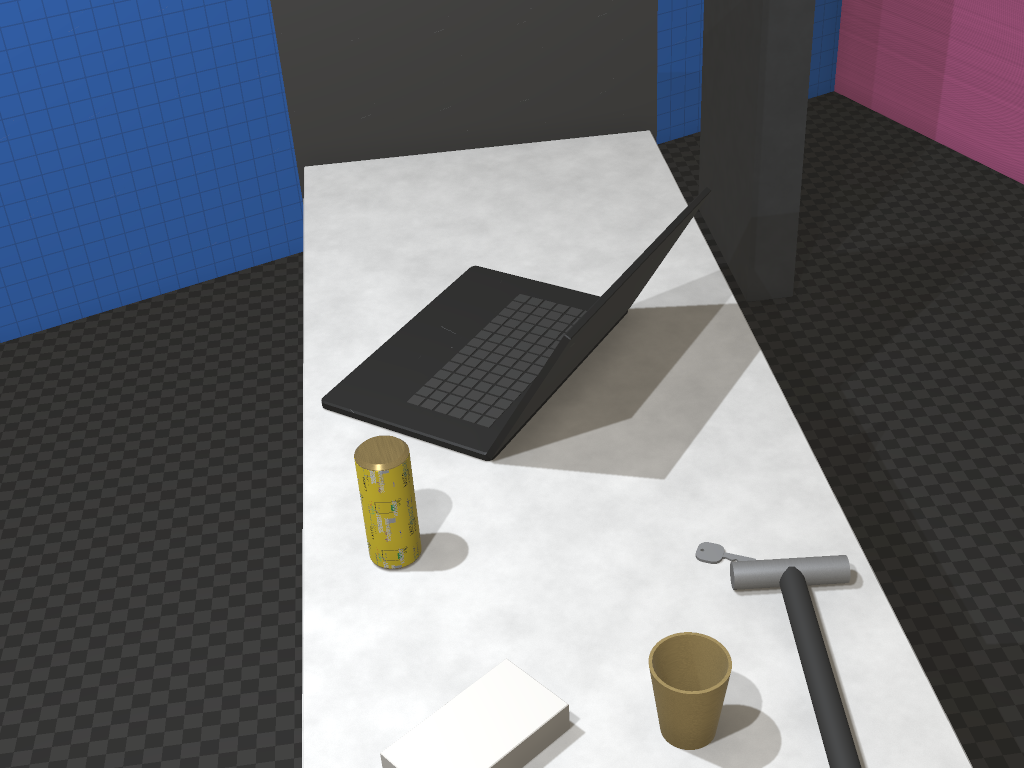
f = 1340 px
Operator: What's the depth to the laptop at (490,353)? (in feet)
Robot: About 5.3 feet
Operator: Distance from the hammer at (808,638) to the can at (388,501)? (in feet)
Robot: About 1.3 feet
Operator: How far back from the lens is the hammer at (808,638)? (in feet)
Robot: About 3.9 feet
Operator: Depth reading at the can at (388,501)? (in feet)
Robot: About 4.2 feet
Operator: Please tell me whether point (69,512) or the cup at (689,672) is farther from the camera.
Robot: Point (69,512)
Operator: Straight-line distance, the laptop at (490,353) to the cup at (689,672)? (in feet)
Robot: About 1.9 feet
